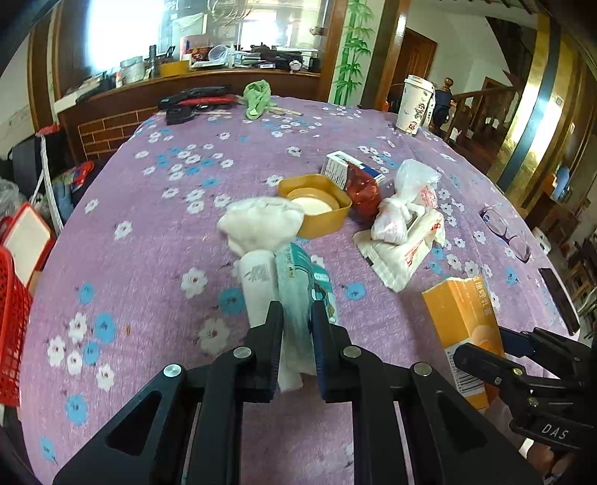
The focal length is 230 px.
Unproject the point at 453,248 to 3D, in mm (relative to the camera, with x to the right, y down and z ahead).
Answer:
(201, 0, 246)

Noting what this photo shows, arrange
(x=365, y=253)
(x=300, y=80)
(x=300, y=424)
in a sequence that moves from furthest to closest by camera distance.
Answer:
1. (x=300, y=80)
2. (x=365, y=253)
3. (x=300, y=424)

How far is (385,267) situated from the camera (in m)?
0.20

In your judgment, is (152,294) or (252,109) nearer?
(152,294)

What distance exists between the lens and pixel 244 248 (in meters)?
0.18

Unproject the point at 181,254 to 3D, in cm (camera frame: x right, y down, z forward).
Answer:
(-10.3, 0.6, 18.6)

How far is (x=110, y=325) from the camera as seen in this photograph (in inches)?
5.06

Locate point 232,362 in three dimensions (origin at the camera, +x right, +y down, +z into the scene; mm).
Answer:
(-23, 41, 73)

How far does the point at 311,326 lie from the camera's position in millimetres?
106

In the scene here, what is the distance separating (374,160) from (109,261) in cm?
41.9

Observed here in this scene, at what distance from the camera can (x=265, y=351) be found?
8.1cm

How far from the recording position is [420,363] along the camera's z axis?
67mm

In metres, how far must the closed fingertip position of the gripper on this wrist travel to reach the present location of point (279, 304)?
0.02

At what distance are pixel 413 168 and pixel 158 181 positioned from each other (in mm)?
304

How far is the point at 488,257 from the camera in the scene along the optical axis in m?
0.25

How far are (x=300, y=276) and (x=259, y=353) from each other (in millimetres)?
56

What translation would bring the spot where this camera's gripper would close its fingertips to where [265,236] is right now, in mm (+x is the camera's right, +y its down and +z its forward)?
(-24, -44, 40)

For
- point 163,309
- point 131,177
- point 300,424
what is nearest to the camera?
point 300,424

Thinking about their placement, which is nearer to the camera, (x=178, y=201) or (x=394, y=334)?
(x=394, y=334)

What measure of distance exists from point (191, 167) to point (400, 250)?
0.920ft

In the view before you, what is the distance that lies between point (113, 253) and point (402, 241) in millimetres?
274

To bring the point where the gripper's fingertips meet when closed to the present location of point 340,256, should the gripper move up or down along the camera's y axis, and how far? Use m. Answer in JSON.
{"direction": "up", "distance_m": 0.027}

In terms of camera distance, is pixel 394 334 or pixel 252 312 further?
pixel 394 334

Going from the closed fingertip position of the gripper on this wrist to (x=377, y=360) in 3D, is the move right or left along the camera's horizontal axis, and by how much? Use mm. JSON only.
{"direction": "right", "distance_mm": 29}

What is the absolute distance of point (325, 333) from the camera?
89 mm

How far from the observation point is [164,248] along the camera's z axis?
0.19m

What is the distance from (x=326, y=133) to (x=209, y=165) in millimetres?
261
